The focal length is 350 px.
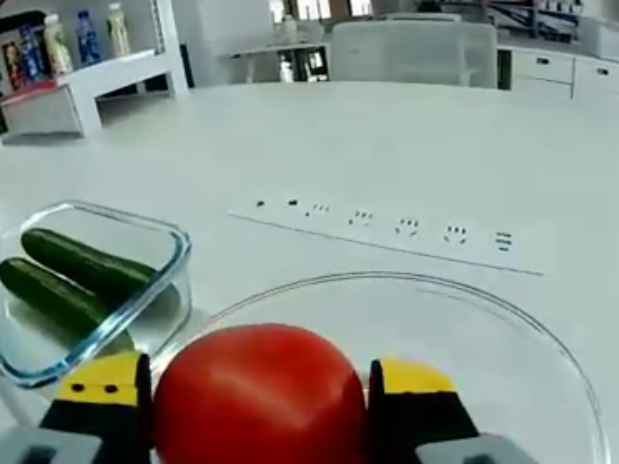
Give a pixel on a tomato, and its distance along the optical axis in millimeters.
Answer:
[258,409], 82 millimeters

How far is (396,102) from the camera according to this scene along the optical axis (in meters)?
0.627

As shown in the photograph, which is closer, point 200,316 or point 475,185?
point 200,316

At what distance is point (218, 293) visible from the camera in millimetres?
250

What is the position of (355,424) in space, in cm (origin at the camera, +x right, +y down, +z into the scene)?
(1.5, 5.6, 9.0)

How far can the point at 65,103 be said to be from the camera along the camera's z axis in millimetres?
679

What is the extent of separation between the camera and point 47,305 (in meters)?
0.186

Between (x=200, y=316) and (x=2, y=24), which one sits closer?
(x=200, y=316)

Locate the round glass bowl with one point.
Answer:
[538, 356]

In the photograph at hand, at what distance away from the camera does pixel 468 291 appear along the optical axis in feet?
0.737

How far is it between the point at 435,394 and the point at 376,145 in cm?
40.5

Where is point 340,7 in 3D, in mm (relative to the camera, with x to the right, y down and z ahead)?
(687, -4023, 5425)

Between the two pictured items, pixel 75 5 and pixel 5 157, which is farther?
pixel 75 5

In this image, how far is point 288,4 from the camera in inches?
215.00

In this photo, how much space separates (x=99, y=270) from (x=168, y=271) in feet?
0.256

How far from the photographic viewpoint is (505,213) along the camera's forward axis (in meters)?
0.292

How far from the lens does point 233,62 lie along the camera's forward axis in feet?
8.784

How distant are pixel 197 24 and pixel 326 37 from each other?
3.414ft

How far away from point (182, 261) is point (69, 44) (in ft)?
4.196
